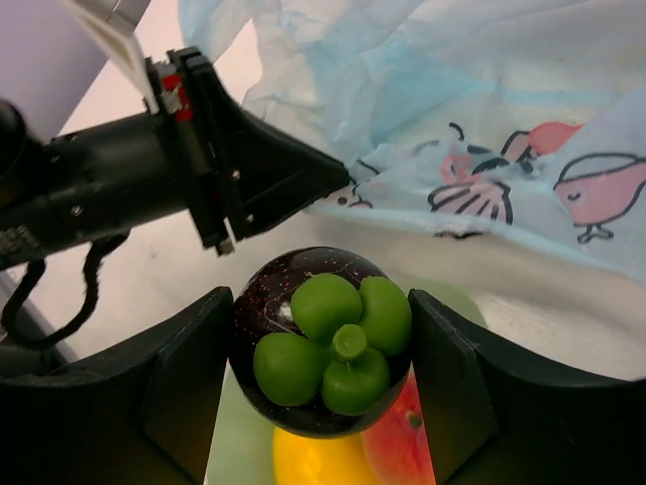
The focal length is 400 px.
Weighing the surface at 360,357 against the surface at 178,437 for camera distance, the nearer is the surface at 178,437.
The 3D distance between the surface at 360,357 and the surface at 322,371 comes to 0.5 in.
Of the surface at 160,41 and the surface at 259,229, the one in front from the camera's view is the surface at 259,229.
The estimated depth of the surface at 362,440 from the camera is 9.5 in.
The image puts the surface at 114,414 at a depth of 2.7 in.
